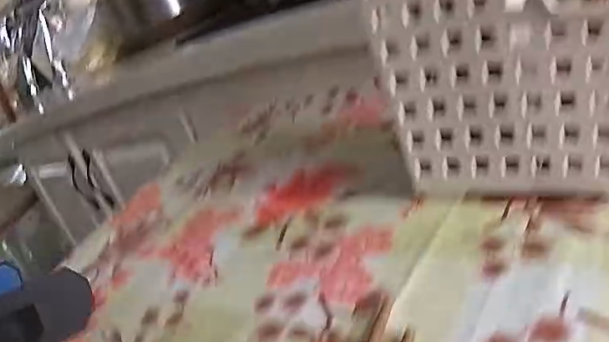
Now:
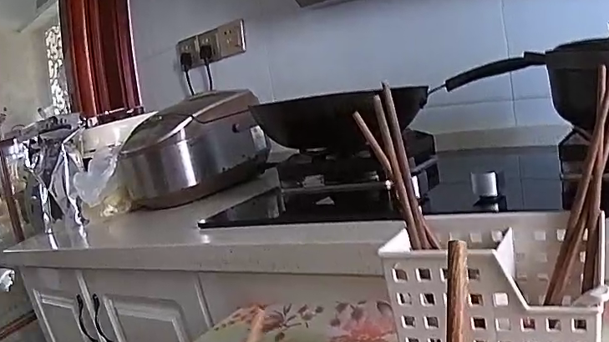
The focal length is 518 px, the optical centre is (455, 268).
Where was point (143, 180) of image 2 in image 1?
[123, 20]
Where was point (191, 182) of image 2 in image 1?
[175, 11]
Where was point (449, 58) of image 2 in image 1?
out of view
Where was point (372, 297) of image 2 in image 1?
[368, 74]
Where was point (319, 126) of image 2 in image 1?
out of view
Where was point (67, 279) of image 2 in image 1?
[57, 143]
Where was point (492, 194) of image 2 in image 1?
out of view
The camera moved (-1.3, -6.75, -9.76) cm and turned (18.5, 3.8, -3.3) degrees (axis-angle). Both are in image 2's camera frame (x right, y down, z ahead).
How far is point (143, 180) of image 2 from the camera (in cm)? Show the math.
In image 1: (123, 20)
Lens distortion: too large to triangulate
Depth ≈ 93.5 cm
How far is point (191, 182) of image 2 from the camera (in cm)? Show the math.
In image 1: (175, 11)
Lens distortion: too large to triangulate
Depth ≈ 95.0 cm
